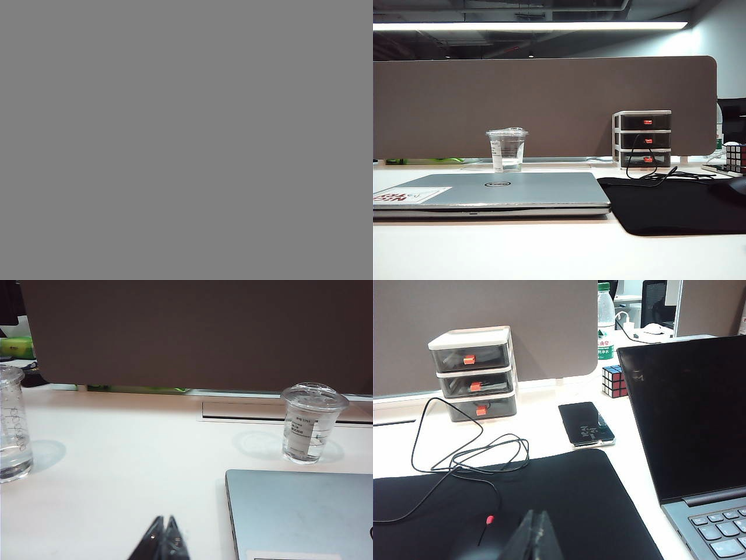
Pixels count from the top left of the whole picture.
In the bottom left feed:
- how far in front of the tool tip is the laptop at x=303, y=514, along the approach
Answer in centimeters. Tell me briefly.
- Roughly 14.9 cm.
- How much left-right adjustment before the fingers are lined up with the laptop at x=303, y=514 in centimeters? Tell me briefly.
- It's 13.5 cm right.
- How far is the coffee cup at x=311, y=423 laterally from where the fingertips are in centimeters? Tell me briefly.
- 18.2 cm right to line up with the coffee cup at x=311, y=423.
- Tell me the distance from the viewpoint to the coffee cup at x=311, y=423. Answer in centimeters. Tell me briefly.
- 38.7 cm.
